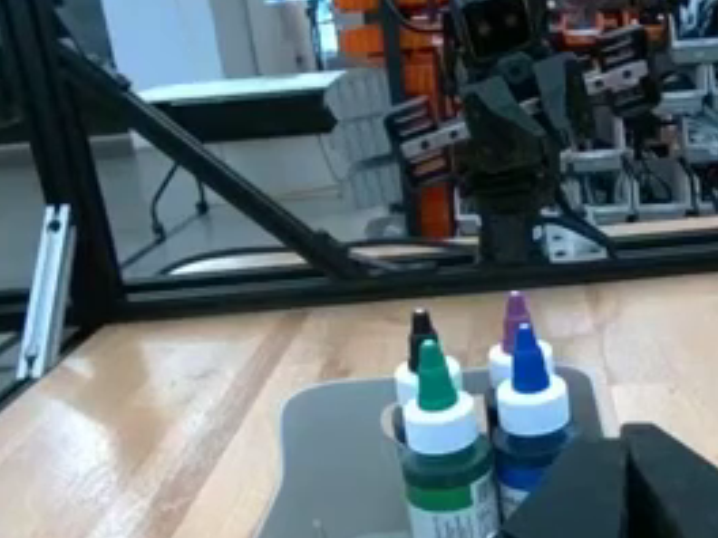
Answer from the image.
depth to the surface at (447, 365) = 0.349 m
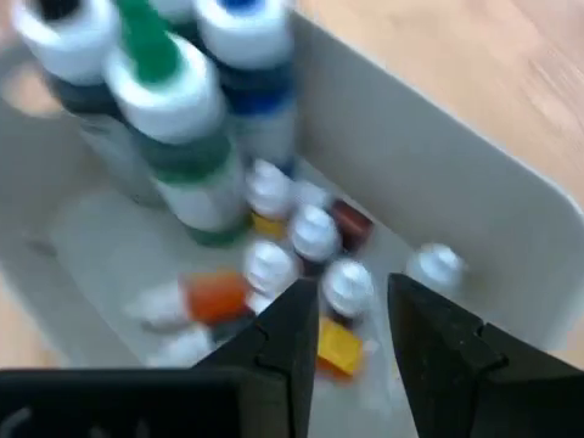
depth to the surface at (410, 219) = 0.171 m
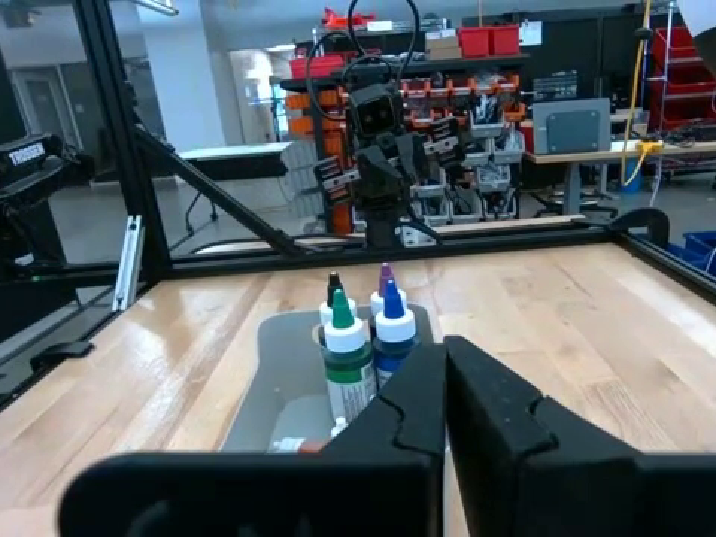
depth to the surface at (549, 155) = 2.012 m
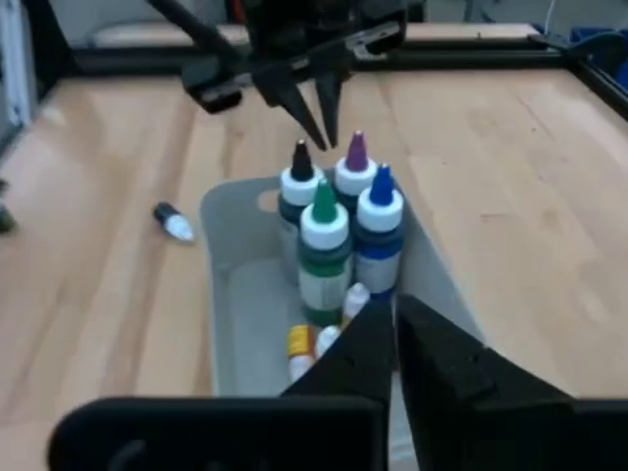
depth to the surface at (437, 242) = 0.366 m
